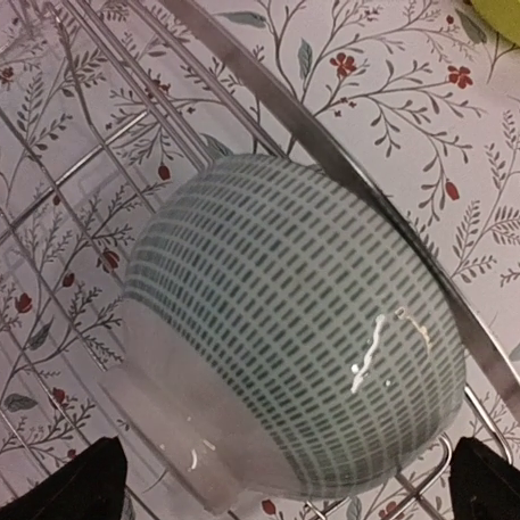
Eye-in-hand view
### For the dish rack near (68,16) to come late in a sideways sweep across the picture, which side should the sweep start on, right or left? Answer in JSON.
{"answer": "right"}

### Which side should I shove the dish rack near (68,16) from, right or left, so it slides out of the frame across the more distant side edge? Answer in JSON.
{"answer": "left"}

